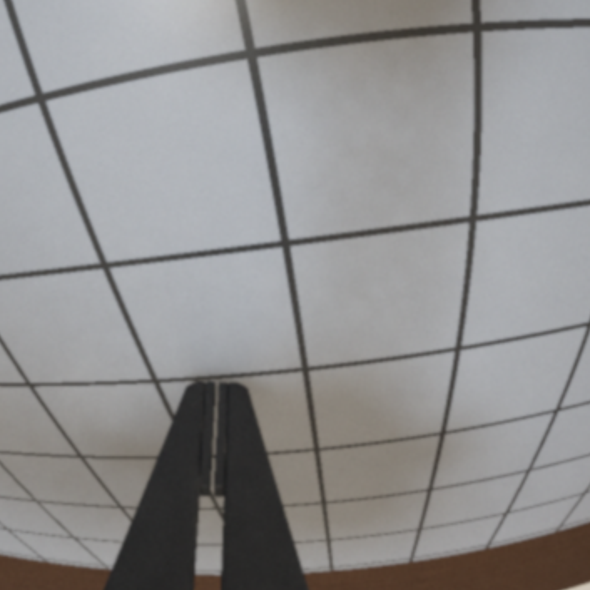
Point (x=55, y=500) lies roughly 4.7 inches from the fingertips.
